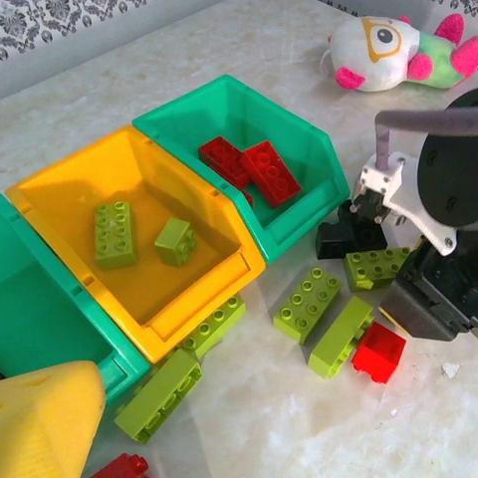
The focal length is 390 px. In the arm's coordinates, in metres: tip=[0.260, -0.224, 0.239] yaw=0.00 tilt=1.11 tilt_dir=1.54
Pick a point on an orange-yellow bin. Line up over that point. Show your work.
Orange-yellow bin: at (206, 293)
Going straight down, the gripper lands: below the image
Offset right in the image ~ -0.058 m
Offset up in the image ~ 0.127 m
Image right, in the arm's axes = (cos(yaw), sin(yaw)) = (cos(0.00), sin(0.00)) = (1.000, 0.000)
Image up, in the arm's axes = (-sin(yaw), cos(yaw)) = (0.000, 1.000)
Move = offset right * image right + offset up * image up = -0.058 * (1.000, 0.000) + 0.127 * (0.000, 1.000) = (-0.058, 0.127) m
New position = tip + move = (0.260, -0.224) + (-0.058, 0.127) = (0.202, -0.097) m
Distance to move = sqrt((-0.058)**2 + 0.127**2) = 0.140 m
Lined up to begin with (within 0.02 m)? 0.140 >= 0.02, so no
